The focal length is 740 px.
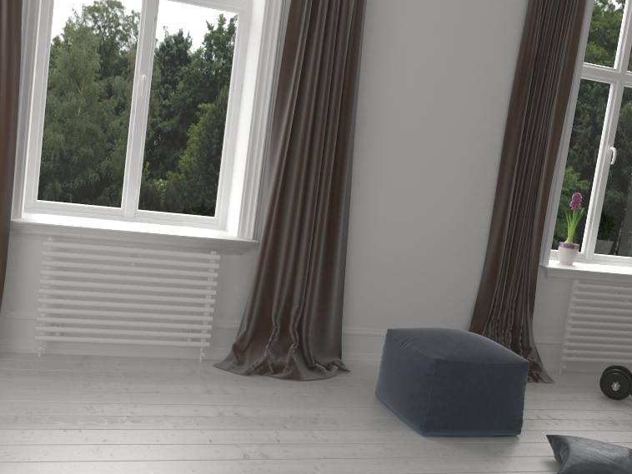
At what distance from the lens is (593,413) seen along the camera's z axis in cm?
401

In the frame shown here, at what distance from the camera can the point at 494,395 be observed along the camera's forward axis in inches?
131

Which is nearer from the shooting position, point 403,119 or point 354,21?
point 354,21

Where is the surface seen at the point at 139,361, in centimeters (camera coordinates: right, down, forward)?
(-92, 65, 381)

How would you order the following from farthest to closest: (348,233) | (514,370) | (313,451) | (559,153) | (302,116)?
(559,153)
(348,233)
(302,116)
(514,370)
(313,451)

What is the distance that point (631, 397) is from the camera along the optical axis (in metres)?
4.43

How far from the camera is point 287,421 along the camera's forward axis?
3.26m

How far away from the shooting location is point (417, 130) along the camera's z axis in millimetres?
4265

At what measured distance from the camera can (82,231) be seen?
12.0ft

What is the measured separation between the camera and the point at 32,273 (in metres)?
3.68

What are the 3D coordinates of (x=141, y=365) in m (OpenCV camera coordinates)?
(-0.90, 0.66, 3.76)

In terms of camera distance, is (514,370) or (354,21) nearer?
(514,370)

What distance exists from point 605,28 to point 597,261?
5.19 feet

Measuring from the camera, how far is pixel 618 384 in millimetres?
4304

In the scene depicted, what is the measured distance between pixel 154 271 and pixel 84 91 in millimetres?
1075

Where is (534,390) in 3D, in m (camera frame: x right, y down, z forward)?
(1.26, 0.89, 4.30)

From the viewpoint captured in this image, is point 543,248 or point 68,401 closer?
point 68,401

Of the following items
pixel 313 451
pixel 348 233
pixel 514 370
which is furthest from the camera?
pixel 348 233

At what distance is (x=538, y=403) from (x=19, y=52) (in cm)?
320

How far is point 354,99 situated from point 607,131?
2108 millimetres

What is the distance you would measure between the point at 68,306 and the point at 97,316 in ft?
0.52

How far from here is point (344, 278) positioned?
4.19 meters

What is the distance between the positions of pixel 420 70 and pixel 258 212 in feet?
4.05
